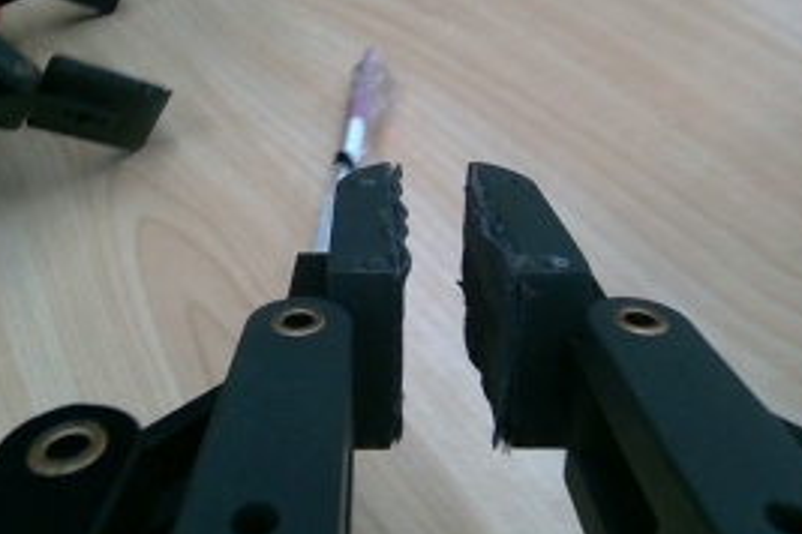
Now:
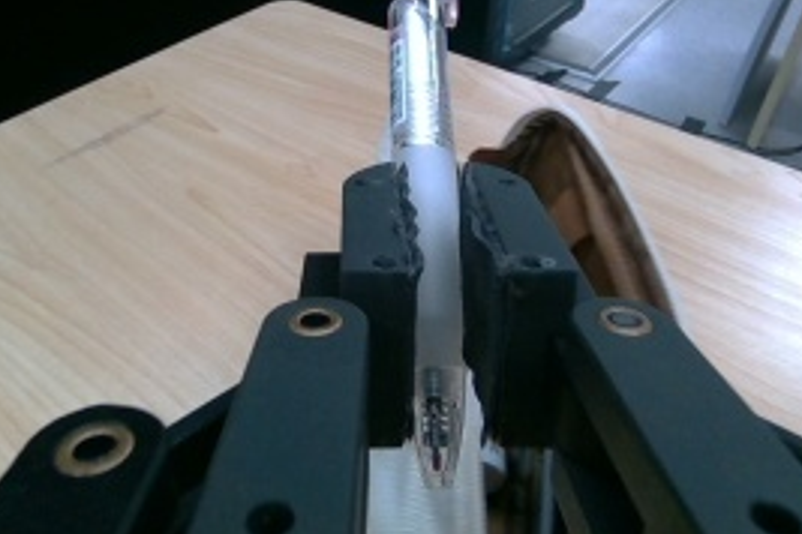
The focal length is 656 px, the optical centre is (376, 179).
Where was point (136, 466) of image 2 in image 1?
on the gripper
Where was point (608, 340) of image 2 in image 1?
on the gripper
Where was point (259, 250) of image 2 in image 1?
[757, 16]
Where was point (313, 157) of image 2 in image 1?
out of view
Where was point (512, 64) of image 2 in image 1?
out of view
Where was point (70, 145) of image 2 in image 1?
out of view
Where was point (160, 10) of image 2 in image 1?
out of view
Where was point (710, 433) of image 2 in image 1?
on the gripper
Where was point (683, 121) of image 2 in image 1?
out of view
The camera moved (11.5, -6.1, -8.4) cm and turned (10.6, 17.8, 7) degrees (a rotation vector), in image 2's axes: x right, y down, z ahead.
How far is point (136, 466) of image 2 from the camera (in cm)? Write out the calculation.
Same point in image 1: it moves with the camera, so can't triangulate
Depth by eye ≈ 5.4 cm
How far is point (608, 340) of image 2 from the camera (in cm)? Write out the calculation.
Same point in image 1: it moves with the camera, so can't triangulate
Depth by eye ≈ 6.8 cm
